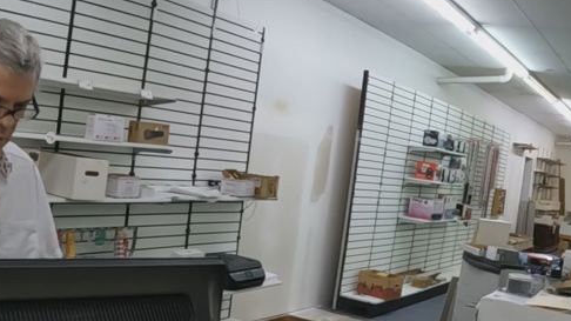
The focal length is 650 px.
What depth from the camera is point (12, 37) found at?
5.38 feet

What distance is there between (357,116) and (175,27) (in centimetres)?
311

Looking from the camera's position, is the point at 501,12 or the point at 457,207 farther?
the point at 457,207

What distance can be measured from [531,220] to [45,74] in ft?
40.5

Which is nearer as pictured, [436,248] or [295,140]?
[295,140]

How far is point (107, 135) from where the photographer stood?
3.90m

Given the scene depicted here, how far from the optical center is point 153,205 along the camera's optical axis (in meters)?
4.67

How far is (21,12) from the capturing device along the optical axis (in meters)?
3.70

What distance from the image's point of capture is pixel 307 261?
6.84m

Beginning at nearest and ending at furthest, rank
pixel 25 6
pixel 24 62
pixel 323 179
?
1. pixel 24 62
2. pixel 25 6
3. pixel 323 179

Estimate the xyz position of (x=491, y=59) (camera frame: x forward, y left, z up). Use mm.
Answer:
(8755, -2635, 1269)

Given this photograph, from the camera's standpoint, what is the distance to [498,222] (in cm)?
742

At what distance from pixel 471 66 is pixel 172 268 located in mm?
9017

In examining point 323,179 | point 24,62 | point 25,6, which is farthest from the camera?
point 323,179

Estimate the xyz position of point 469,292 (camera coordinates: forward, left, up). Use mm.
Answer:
(5633, -1579, -1154)

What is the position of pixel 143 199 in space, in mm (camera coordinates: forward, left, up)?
(4034, 904, -251)

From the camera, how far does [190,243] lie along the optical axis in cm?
503

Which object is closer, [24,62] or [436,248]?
[24,62]

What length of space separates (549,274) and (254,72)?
2.90 m

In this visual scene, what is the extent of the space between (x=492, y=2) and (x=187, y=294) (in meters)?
5.51

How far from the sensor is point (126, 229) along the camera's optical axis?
4.32m

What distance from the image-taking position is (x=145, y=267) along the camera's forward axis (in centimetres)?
110

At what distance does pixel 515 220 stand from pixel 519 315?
11.9 metres
